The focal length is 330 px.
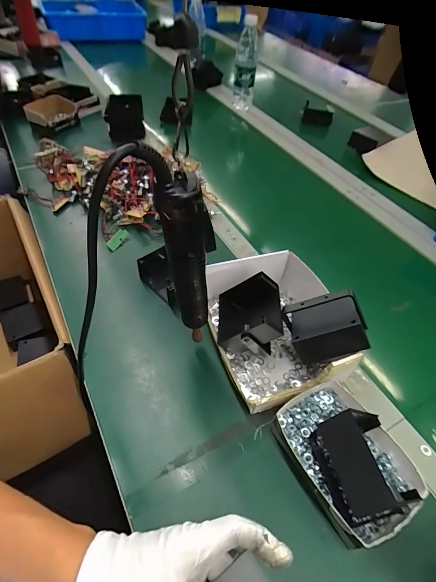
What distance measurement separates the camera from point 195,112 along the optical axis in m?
1.131

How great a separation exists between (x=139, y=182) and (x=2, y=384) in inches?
15.84

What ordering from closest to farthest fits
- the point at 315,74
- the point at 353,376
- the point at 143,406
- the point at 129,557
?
the point at 129,557 → the point at 143,406 → the point at 353,376 → the point at 315,74

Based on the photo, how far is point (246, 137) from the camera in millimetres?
1120

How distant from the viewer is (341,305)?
387mm

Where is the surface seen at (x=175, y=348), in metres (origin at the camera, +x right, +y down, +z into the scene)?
(-0.061, 0.081, 0.463)

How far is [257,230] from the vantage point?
157.5cm

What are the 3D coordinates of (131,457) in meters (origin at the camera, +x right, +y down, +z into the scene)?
(-0.097, 0.187, 0.368)

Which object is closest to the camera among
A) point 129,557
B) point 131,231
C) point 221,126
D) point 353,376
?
point 129,557

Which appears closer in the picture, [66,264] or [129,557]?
[129,557]

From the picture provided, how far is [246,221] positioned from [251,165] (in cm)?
35.0

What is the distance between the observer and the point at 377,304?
0.542 m

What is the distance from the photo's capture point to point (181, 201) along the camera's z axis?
24.6cm

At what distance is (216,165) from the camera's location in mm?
1285

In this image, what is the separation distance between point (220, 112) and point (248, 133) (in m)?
0.121

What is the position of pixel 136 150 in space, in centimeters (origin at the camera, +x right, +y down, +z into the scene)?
(-5.3, -9.1, 21.3)

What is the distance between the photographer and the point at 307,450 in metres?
0.372

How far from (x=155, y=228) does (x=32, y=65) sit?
39.23 inches

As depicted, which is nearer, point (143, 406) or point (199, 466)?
point (199, 466)

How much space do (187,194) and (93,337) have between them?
0.312 m

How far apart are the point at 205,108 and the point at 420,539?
1206 mm

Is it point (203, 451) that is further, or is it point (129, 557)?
point (203, 451)

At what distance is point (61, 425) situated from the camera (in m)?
0.525
